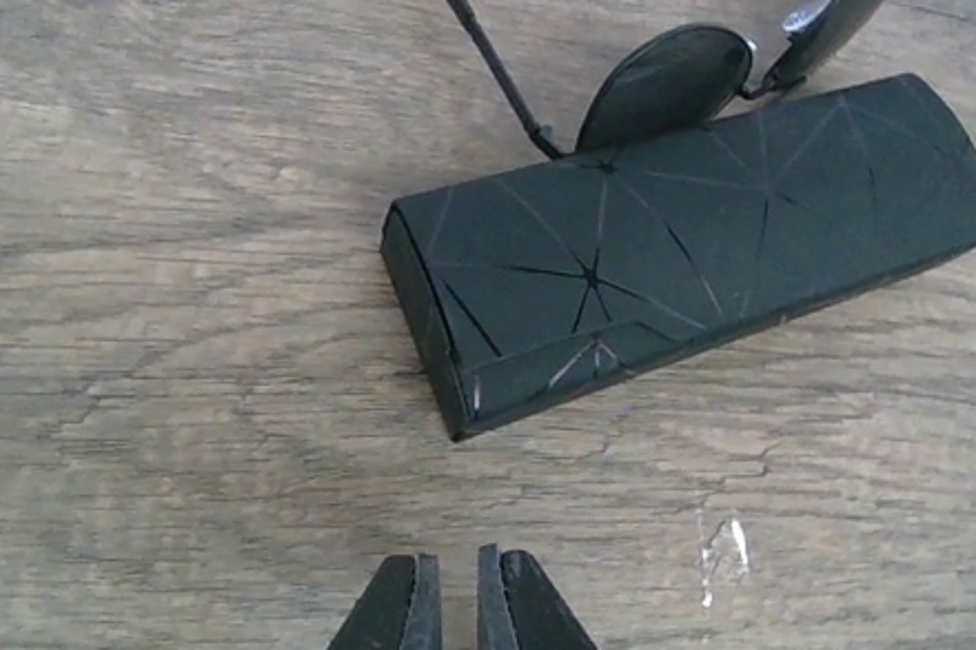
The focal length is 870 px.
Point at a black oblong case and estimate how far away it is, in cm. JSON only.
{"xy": [551, 280], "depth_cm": 19.5}
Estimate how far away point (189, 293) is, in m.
0.213
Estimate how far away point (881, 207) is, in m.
0.225
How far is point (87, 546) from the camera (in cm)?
18.9
